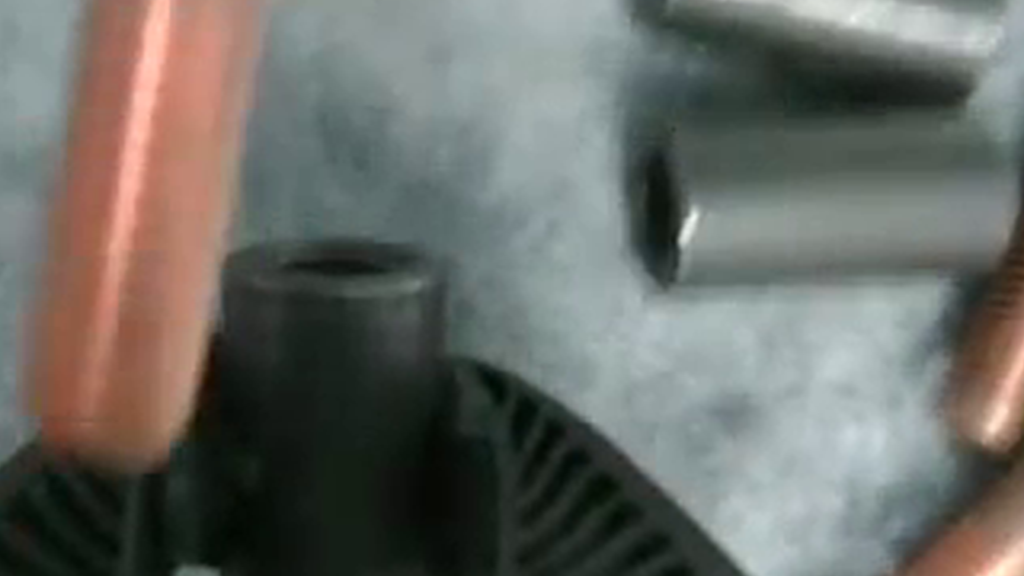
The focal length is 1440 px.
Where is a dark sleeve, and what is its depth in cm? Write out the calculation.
Pixel: (321, 548)
Edges: (190, 480), (491, 480)
Span in pixels = 491 - 190 = 301 px
Actual span ≈ 2.3 cm
Depth = focal length × actual span / span in pixels = 1440 × 2.3 / 301 = 11.0 cm
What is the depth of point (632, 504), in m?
0.103
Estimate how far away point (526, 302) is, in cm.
14.3
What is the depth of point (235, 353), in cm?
11.5
